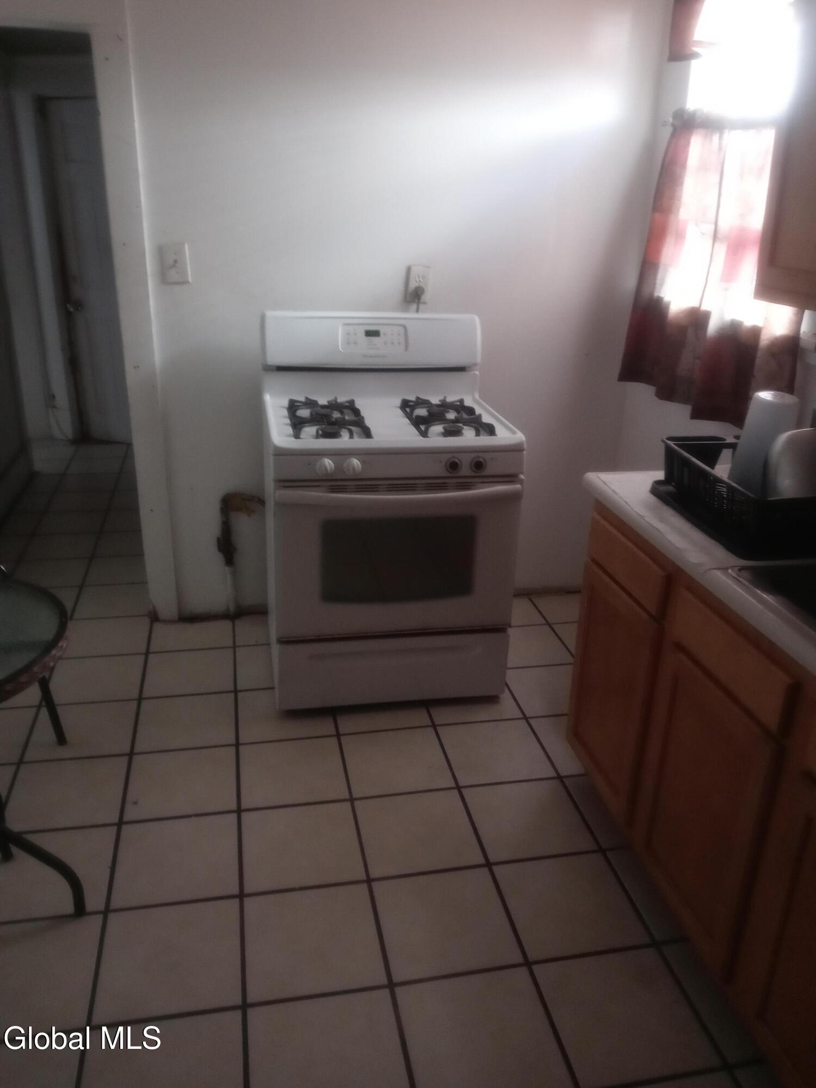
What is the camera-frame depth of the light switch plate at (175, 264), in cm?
297.3
